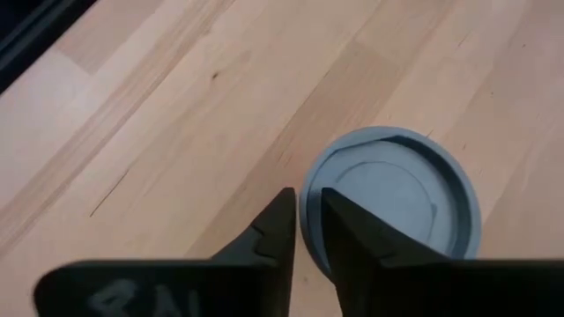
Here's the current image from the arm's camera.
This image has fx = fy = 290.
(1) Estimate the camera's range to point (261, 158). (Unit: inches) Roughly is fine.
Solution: 8 inches
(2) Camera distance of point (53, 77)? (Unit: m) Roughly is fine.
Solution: 0.21 metres
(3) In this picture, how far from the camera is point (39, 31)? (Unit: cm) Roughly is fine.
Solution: 22 centimetres
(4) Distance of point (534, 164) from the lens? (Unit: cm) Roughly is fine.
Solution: 19 centimetres
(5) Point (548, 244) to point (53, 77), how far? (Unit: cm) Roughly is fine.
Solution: 36 centimetres
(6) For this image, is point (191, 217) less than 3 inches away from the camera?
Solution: no
